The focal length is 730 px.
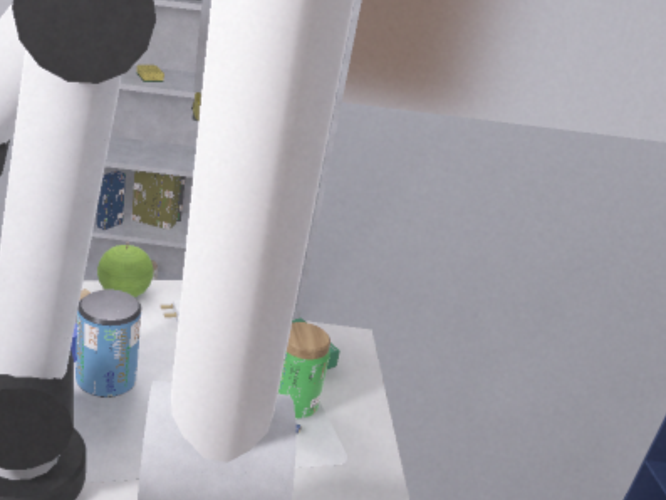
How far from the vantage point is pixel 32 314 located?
575 mm

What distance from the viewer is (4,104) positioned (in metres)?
0.562

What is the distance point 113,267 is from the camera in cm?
98.2

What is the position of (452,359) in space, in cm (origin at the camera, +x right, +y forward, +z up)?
(39.7, 259.5, -37.4)

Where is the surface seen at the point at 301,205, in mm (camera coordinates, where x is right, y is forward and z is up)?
(-19, 431, 26)

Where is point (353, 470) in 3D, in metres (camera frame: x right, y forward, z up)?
(0.021, 0.817, -0.242)

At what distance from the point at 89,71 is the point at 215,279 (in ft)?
0.580

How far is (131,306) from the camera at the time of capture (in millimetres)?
816

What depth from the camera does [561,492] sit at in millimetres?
2117

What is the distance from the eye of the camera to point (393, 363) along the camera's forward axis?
2505 millimetres

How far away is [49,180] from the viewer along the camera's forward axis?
1.727 feet

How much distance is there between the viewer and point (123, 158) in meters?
2.282

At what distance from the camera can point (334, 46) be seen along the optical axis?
15.39 inches
